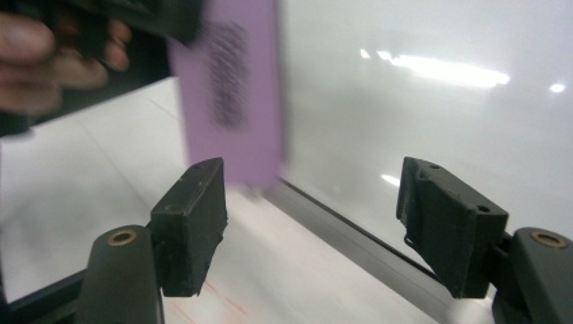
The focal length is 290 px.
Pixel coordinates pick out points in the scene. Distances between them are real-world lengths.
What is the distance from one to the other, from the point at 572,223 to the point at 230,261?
20.8 cm

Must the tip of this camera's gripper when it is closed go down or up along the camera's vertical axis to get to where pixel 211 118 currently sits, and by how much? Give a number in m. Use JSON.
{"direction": "up", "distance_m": 0.028}

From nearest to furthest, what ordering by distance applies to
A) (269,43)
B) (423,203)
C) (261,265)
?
(423,203)
(269,43)
(261,265)

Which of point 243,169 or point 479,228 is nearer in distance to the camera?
point 479,228

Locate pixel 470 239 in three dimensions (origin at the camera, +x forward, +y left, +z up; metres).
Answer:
(0.069, -0.043, -0.018)

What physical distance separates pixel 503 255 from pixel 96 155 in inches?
14.90

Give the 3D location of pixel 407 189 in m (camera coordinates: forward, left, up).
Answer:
(0.093, -0.038, -0.009)

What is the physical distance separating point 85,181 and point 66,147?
0.280 ft

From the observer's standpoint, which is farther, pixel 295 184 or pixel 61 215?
pixel 61 215

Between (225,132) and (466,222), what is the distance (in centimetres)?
11.2

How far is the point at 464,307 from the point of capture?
0.479ft

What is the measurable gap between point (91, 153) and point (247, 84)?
0.287 metres

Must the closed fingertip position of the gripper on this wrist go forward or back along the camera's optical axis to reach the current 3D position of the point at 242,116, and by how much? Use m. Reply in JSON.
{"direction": "forward", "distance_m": 0.034}

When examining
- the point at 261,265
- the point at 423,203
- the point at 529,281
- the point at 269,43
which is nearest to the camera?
the point at 529,281

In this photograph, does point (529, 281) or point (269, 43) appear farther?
point (269, 43)

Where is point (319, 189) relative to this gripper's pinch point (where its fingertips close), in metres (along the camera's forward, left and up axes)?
(0.101, -0.016, -0.014)

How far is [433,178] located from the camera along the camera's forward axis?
8.2 centimetres

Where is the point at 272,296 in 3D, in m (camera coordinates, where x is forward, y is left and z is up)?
(0.189, 0.009, -0.087)

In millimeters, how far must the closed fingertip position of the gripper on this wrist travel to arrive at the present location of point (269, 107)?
49

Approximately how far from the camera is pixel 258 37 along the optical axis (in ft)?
0.451

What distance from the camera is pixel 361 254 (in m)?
0.205

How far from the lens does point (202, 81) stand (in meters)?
0.144

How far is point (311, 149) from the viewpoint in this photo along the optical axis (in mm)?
225

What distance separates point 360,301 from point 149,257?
0.156 m

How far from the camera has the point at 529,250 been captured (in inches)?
2.37

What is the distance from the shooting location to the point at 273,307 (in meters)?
0.184

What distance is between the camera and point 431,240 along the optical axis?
0.083m
